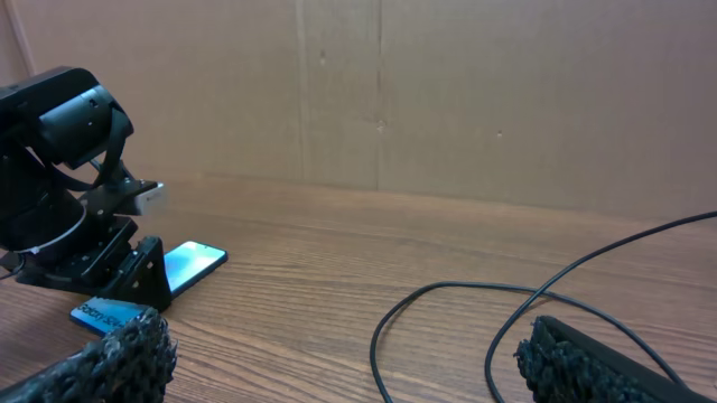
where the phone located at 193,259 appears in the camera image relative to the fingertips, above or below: above
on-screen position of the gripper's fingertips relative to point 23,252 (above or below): below
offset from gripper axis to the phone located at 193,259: 20.4 cm to the left / 18.3 cm down
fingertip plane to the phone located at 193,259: 30.6 cm
